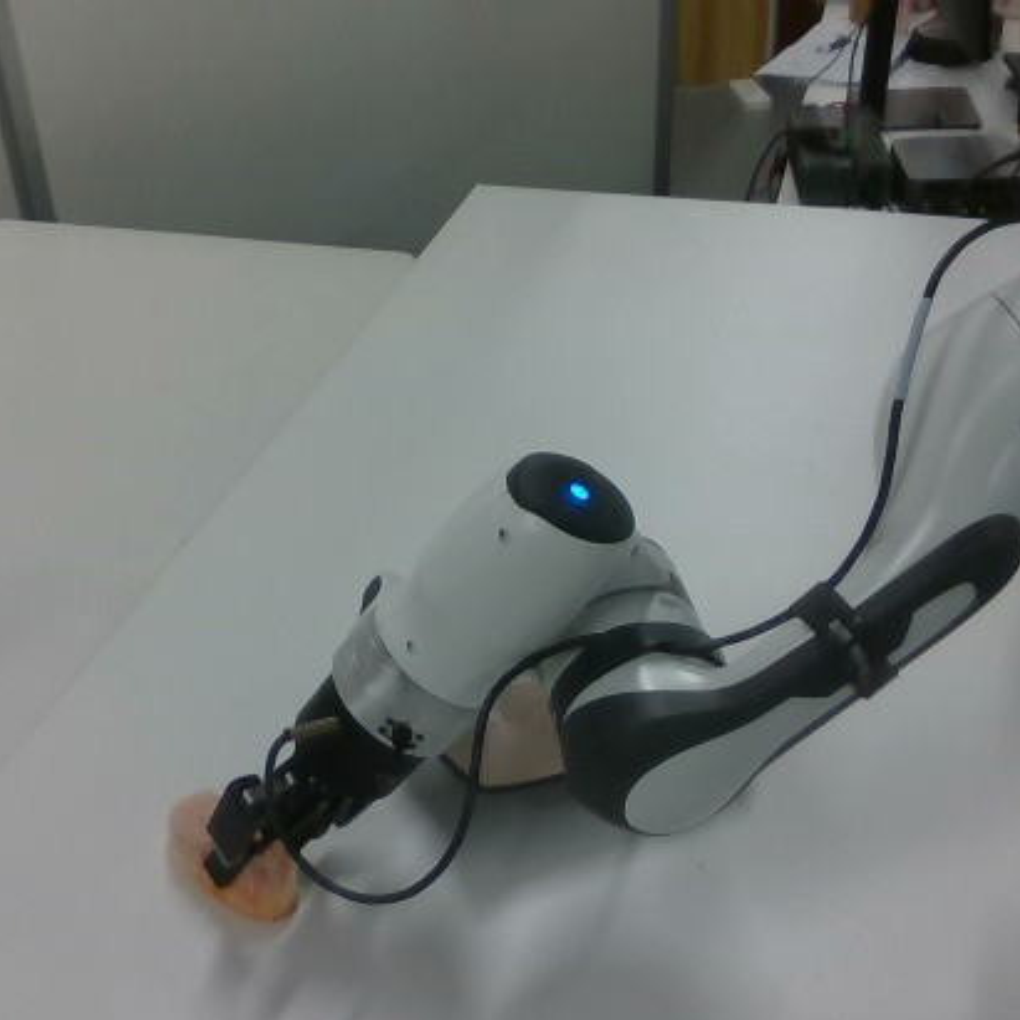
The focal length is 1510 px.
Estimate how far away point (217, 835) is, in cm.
90.5
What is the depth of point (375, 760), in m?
0.855
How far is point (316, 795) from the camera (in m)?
0.900
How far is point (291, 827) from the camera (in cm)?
90.3
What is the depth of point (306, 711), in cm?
88.3
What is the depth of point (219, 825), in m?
0.904
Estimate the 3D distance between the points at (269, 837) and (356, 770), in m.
0.085
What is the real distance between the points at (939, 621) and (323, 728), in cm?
33.6
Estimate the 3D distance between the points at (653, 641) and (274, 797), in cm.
24.2
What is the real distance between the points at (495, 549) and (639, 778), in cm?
13.7
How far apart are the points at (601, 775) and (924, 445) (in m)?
0.231
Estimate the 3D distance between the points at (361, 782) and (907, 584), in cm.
31.8
